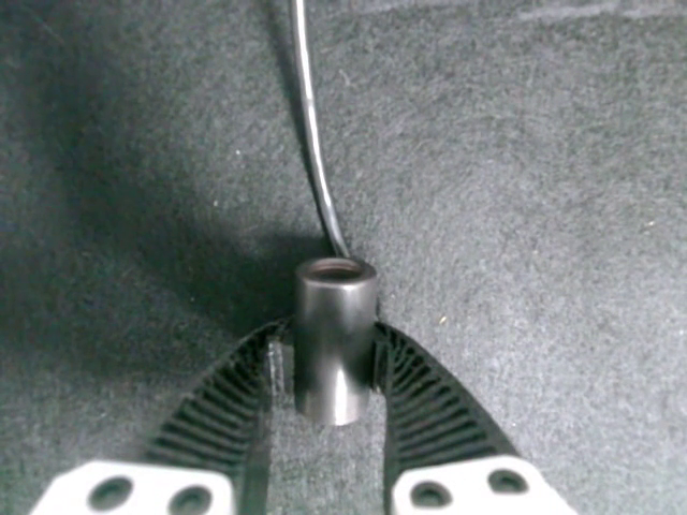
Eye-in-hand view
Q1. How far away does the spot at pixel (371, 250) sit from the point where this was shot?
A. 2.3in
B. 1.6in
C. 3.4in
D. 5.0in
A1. D

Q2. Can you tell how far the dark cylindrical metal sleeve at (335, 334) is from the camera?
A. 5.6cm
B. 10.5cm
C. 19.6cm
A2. B

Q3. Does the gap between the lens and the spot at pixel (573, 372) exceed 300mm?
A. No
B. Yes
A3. A

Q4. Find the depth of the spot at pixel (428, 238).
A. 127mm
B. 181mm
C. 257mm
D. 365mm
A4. A

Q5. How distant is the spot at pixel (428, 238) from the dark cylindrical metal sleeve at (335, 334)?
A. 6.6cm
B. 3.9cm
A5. B

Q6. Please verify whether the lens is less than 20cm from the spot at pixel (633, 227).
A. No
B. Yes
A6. B

